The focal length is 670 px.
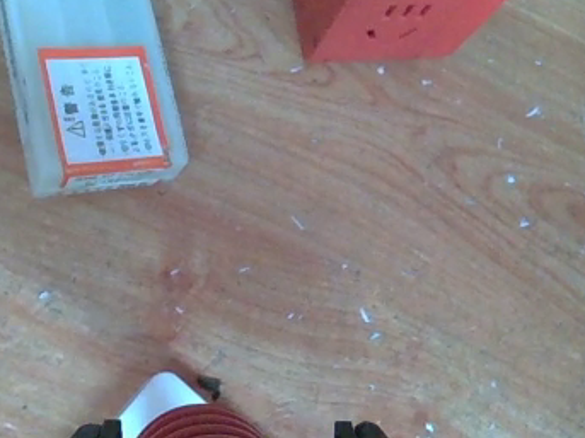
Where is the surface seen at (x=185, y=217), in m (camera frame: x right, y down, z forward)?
(-0.036, -0.001, 0.220)

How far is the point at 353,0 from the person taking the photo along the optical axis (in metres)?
0.210

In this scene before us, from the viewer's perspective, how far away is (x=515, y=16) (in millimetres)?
283

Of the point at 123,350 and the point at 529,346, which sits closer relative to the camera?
the point at 123,350

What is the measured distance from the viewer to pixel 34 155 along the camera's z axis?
7.42 inches

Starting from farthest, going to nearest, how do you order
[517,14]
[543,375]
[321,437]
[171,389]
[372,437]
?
[517,14] > [543,375] > [321,437] > [171,389] > [372,437]

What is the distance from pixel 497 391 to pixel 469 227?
58 mm

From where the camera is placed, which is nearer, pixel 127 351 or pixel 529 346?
pixel 127 351

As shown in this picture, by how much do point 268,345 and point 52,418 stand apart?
0.071 metres

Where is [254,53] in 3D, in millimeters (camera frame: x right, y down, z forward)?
(-14, -60, 244)

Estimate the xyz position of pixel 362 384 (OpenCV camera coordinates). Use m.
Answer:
(0.022, 0.054, 0.221)

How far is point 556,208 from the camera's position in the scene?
0.261m

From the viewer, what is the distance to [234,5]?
0.812ft

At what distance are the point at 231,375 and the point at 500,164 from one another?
130mm

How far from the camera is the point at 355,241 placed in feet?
0.769

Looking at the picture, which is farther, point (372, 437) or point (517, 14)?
point (517, 14)

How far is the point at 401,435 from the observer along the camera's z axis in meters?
0.220

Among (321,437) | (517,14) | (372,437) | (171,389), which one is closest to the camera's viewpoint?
(372,437)

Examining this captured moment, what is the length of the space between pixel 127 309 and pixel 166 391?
0.032m

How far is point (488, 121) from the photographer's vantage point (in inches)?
10.40

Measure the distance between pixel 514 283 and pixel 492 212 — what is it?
0.027m

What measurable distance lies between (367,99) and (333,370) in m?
0.100

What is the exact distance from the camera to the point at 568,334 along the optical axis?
24.7cm
